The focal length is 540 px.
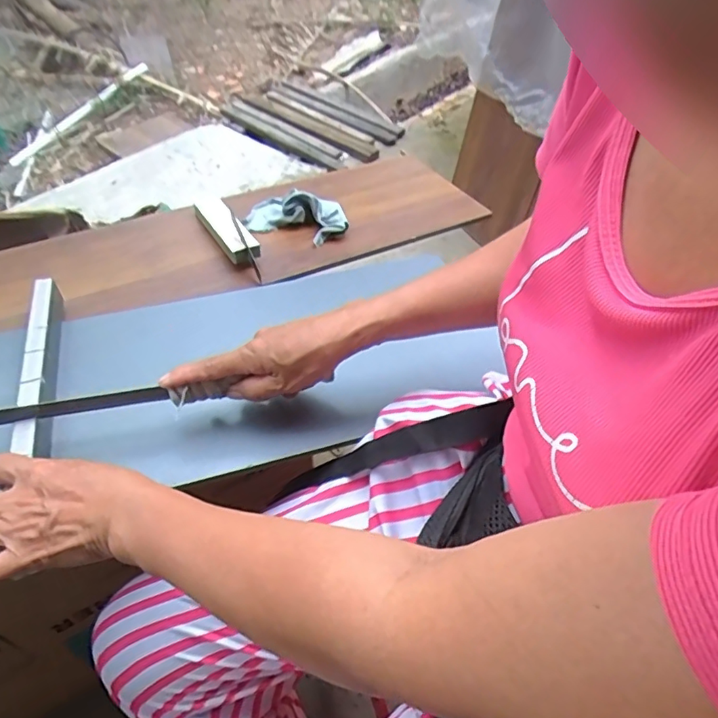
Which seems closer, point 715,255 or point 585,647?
point 585,647

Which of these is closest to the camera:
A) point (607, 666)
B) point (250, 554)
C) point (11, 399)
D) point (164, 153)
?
point (607, 666)

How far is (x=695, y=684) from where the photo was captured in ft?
0.387

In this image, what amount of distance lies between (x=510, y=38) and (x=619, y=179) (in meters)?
1.490

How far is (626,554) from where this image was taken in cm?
14.2

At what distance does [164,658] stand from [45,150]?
92.40 inches

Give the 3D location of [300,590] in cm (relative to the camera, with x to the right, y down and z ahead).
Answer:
(-2.4, 9.6, 22.4)

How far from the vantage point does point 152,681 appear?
452 millimetres

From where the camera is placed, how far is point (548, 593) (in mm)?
150

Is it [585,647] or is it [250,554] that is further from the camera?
[250,554]

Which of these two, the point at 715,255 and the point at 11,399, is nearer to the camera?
the point at 715,255

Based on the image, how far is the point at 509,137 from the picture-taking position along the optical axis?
1.510m

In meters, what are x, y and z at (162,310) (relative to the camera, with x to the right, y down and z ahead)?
(-0.213, -0.053, 0.583)

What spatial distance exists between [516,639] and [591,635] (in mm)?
24

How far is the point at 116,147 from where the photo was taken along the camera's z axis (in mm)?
2337

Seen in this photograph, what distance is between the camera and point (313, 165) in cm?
203.8

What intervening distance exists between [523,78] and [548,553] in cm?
150.1

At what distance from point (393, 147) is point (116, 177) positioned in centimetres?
105.7

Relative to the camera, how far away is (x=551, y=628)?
0.146 meters

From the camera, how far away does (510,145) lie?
1497 mm

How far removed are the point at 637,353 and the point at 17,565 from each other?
1.224 ft

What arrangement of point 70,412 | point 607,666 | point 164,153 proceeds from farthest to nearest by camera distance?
point 164,153 → point 70,412 → point 607,666

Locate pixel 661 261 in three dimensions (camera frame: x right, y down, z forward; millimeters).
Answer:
(114, -37, 202)
